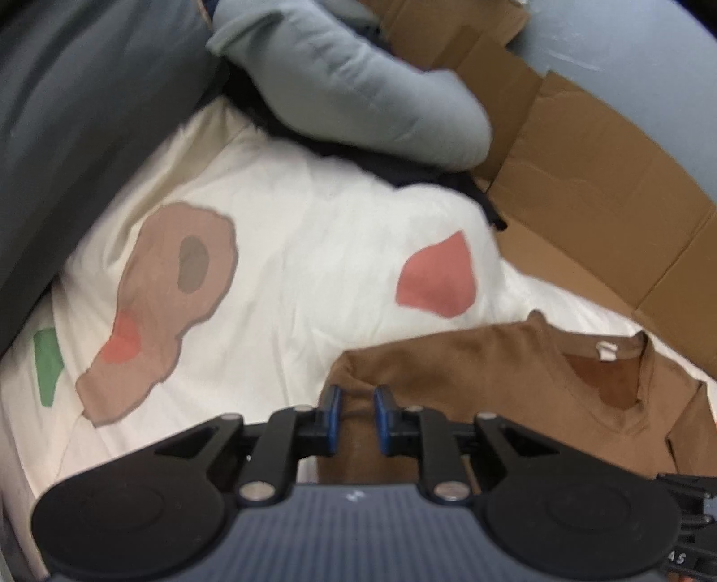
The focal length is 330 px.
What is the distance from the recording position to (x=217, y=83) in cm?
19.5

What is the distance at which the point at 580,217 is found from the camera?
37.6 centimetres

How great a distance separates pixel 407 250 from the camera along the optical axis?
0.666 ft

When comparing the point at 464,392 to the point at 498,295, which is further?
the point at 498,295

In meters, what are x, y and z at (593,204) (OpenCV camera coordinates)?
(0.324, -0.144, 0.353)

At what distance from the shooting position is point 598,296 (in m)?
0.365

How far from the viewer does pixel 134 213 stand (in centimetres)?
16.5

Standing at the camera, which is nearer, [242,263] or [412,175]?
[242,263]

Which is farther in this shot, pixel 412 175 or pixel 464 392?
pixel 412 175

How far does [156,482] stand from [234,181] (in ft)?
0.633

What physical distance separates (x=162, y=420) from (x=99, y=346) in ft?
0.219

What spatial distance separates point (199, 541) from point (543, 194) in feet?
1.605

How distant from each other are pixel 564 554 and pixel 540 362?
218 mm

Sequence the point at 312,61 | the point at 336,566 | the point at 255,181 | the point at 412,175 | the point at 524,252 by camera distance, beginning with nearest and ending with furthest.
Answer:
the point at 336,566, the point at 312,61, the point at 255,181, the point at 412,175, the point at 524,252

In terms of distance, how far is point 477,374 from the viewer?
0.200 meters

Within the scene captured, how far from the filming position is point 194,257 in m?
0.173

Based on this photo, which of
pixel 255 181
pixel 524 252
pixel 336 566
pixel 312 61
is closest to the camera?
pixel 336 566

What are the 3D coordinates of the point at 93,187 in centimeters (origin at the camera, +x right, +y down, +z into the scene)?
(-16.2, -7.4, 14.4)

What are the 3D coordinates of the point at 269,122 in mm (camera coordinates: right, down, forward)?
(-72, -154, 235)

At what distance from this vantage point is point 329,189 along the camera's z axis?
0.684 ft

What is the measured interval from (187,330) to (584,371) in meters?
0.301

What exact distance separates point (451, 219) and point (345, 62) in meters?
0.132

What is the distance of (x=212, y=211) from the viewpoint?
0.596 feet
